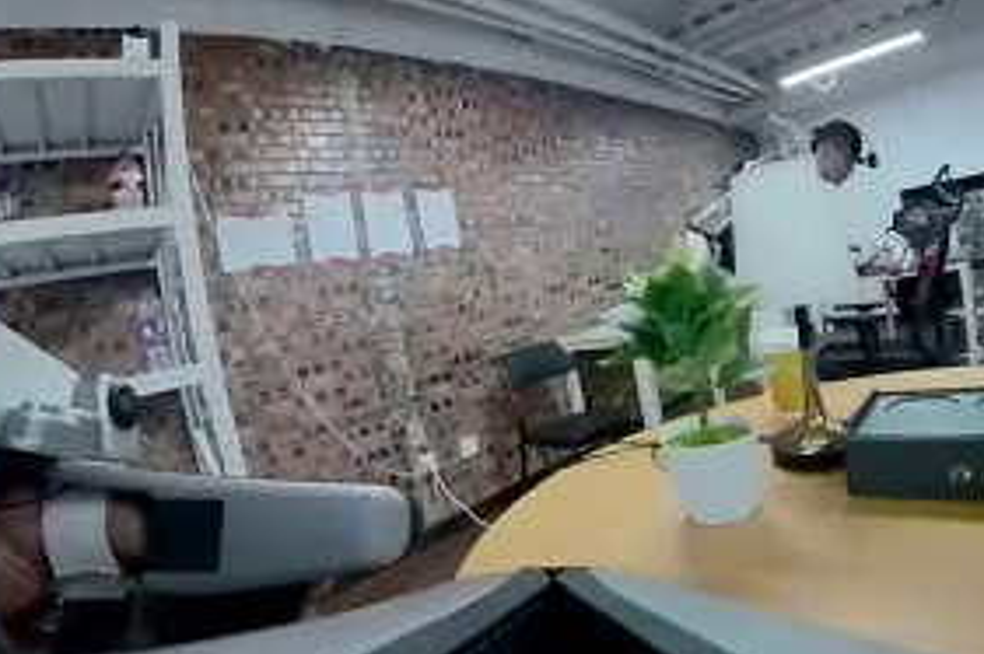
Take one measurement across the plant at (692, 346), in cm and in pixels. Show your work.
Actual size ≈ 13.8 cm
Edges: (618, 346), (747, 346)
Size in the image = 747 - 618 = 129 px
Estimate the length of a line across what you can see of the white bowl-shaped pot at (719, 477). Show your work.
Actual size ≈ 9.8 cm
Edges: (670, 472), (761, 472)
Size in the image = 761 - 670 = 91 px
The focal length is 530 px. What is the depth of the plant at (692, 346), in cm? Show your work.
Distance from the camera = focal length × actual size / size in the image = 530 × 13.8 / 129 = 56.7 cm
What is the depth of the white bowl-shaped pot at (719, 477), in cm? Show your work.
Distance from the camera = focal length × actual size / size in the image = 530 × 9.8 / 91 = 57.1 cm
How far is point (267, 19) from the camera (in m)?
2.026
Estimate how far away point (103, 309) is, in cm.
153.2
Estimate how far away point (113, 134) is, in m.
1.463
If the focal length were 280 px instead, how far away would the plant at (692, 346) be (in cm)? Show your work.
Distance from the camera = focal length × actual size / size in the image = 280 × 13.8 / 129 = 30.0 cm
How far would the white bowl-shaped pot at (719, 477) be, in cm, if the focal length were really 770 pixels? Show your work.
Distance from the camera = focal length × actual size / size in the image = 770 × 9.8 / 91 = 82.9 cm
